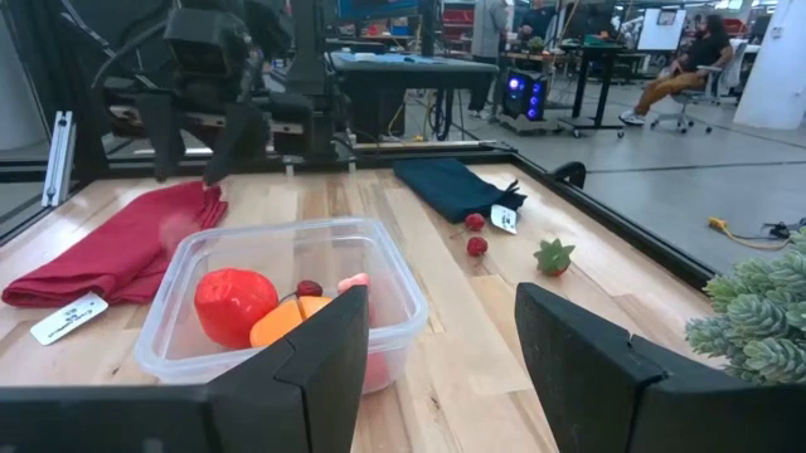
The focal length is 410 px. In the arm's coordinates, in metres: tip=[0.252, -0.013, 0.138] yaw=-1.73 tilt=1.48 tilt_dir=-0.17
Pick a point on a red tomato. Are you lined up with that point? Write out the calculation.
Red tomato: pixel (236, 293)
Where the gripper would land if lowered straight down: below the image
Gap right in the image ~ -0.125 m
Gap up in the image ~ 0.156 m
Image right, in the arm's axes = (cos(yaw), sin(yaw)) = (cos(-1.73), sin(-1.73)) = (-0.159, -0.987)
Image up, in the arm's axes = (-sin(yaw), cos(yaw)) = (0.987, -0.159)
Move = gap right * image right + gap up * image up = -0.125 * (-0.159, -0.987) + 0.156 * (0.987, -0.159) = (0.174, 0.099) m
New position = tip + move = (0.252, -0.013) + (0.174, 0.099) = (0.426, 0.086) m
Length of the move = sqrt(0.174**2 + 0.099**2) = 0.200 m
Lined up (within 0.02 m)? 0.200 >= 0.02, so no
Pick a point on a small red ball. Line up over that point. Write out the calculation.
Small red ball: pixel (476, 244)
Where the gripper would land if lowered straight down: below the image
Gap right in the image ~ 0.081 m
Gap up in the image ~ 0.318 m
Image right, in the arm's axes = (cos(yaw), sin(yaw)) = (cos(-1.73), sin(-1.73)) = (-0.159, -0.987)
Image up, in the arm's axes = (-sin(yaw), cos(yaw)) = (0.987, -0.159)
Move = gap right * image right + gap up * image up = 0.081 * (-0.159, -0.987) + 0.318 * (0.987, -0.159) = (0.301, -0.131) m
New position = tip + move = (0.252, -0.013) + (0.301, -0.131) = (0.553, -0.144) m
Length of the move = sqrt(0.301**2 + (-0.131)**2) = 0.328 m
Lined up already (within 0.02 m)? 0.328 >= 0.02, so no
